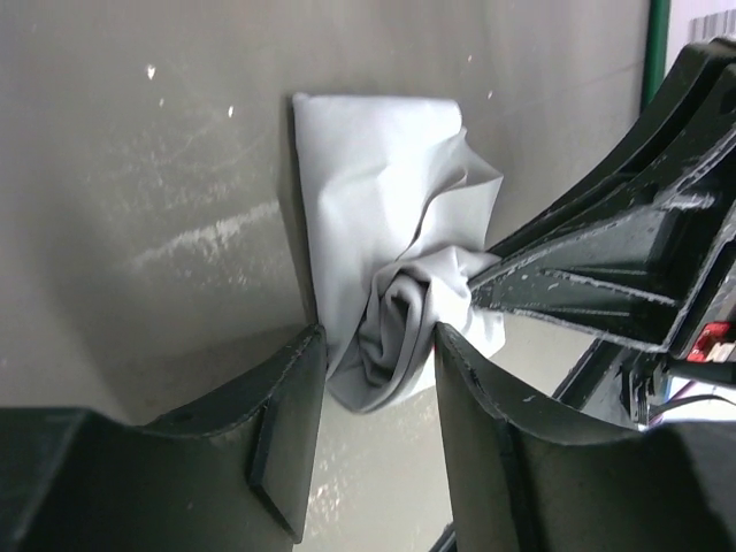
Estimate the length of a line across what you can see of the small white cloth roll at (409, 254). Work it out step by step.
True size ≈ 10.0 cm
Edges: (391, 96), (425, 387)
Size in pixels = √((425 - 391)² + (387 - 96)²) = 293 px
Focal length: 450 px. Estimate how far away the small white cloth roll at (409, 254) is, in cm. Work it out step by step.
Depth = focal length × true size / size in pixels = 450 × 10.0 / 293 = 15.4 cm
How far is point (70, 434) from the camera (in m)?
0.034
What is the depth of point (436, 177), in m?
0.167
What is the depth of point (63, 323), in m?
0.102
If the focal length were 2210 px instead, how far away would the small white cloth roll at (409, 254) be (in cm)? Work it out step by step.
Depth = focal length × true size / size in pixels = 2210 × 10.0 / 293 = 75.4 cm
